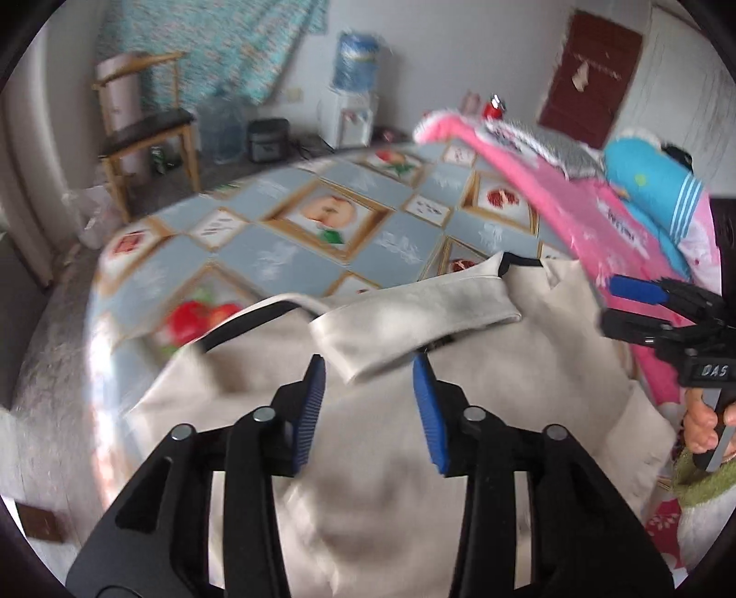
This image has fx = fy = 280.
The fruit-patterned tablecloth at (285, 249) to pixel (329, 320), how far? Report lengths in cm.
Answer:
approximately 12.9 cm
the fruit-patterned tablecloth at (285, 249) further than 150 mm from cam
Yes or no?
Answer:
yes
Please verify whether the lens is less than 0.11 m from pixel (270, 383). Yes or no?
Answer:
no
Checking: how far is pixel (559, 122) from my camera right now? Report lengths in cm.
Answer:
approximately 203.7 cm
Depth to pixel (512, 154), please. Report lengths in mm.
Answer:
approximately 544 mm
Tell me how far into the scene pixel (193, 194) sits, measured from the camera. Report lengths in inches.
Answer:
approximately 43.9 in
